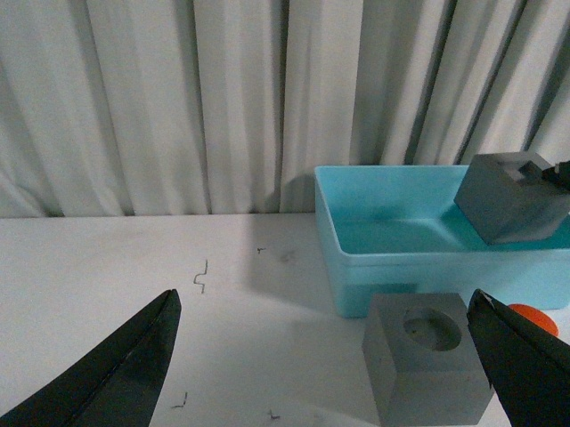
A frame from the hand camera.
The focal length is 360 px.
Query: Pixel [105, 364] and pixel [286, 46]: which of them is farther from the lens?
Result: The more distant is pixel [286, 46].
Query: How far does pixel [361, 57] lie from the point of view of this shot?
Result: About 50.4 cm.
Query: Is pixel [191, 302] or is pixel [419, 156] the farther one from the camera?
Result: Pixel [419, 156].
Query: I want to know how far pixel [189, 28] is from the camera.
Result: About 46.6 cm.
Query: From this vantage point, how far off is pixel [470, 70]?
Result: I'd say 50.8 cm.
Query: What distance is there between pixel [361, 57] and pixel [189, 28]?
Result: Around 23.9 cm, point to point.
Query: What's the spatial distance between pixel [470, 70] and pixel [419, 156]?
Result: Roughly 14.4 cm.
